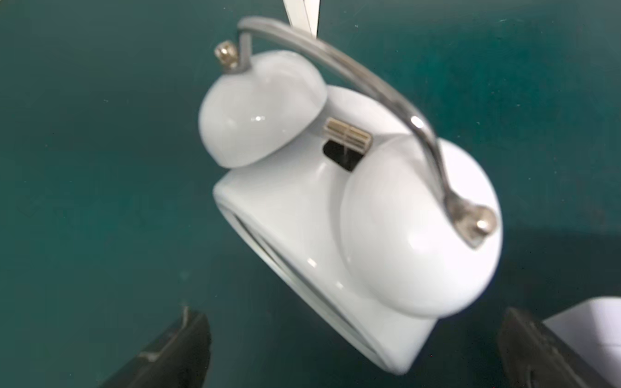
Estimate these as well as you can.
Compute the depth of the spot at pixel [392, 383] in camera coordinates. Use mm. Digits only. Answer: 135
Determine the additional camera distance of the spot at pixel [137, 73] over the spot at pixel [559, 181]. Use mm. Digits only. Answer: 87
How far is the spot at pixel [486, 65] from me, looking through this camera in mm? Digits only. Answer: 182
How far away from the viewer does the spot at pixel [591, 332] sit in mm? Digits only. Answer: 80
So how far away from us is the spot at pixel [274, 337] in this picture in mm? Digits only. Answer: 153
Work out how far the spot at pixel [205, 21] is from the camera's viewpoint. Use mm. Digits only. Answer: 246
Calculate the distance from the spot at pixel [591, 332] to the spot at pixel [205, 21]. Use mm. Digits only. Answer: 282
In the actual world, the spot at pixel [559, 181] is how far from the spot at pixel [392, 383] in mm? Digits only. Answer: 124
